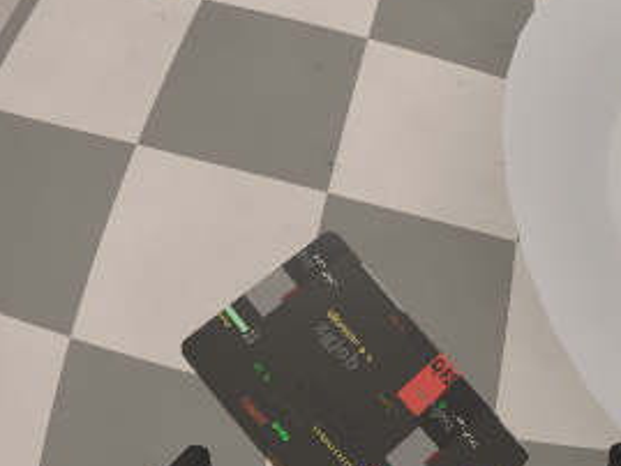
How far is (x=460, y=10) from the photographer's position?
0.196m

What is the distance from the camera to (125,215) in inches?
6.31

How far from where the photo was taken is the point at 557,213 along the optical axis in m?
0.155

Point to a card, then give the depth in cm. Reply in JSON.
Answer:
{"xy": [356, 407], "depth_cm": 14.8}

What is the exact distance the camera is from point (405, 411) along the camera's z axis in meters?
0.148

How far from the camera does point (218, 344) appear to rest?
0.150 m

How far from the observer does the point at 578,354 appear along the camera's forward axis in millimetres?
134

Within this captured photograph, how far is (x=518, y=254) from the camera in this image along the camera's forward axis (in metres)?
0.167
